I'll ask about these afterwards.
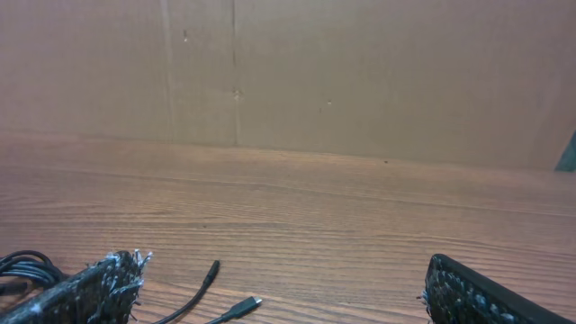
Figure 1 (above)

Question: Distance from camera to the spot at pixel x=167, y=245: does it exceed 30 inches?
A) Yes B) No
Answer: B)

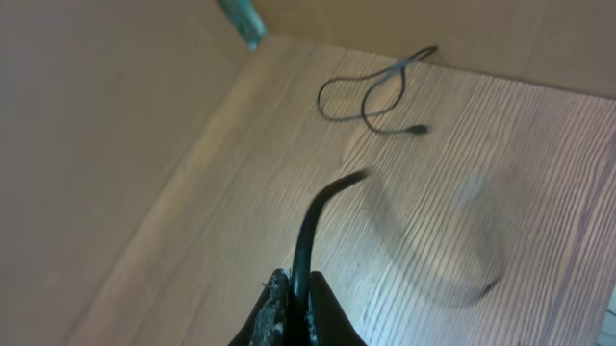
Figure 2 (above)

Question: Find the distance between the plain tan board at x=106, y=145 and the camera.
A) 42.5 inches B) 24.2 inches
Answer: B)

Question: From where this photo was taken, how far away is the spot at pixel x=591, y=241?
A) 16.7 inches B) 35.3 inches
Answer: A)

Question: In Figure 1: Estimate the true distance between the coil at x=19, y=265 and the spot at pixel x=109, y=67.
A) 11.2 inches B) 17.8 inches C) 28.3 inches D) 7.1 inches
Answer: B)

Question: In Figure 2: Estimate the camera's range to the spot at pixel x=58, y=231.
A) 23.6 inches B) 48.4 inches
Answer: A)

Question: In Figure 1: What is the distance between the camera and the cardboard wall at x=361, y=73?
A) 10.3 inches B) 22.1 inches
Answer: B)

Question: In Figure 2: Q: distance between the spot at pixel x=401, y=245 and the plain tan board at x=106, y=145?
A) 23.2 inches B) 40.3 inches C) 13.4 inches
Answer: A)

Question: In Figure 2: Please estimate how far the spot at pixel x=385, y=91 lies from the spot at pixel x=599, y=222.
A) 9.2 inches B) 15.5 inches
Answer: B)

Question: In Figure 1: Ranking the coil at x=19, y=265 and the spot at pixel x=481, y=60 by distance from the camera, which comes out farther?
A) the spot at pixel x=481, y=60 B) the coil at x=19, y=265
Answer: A)

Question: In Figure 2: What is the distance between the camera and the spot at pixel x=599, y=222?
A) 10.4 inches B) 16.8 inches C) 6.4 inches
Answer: B)

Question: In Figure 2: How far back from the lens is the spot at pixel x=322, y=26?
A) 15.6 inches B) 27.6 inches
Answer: B)

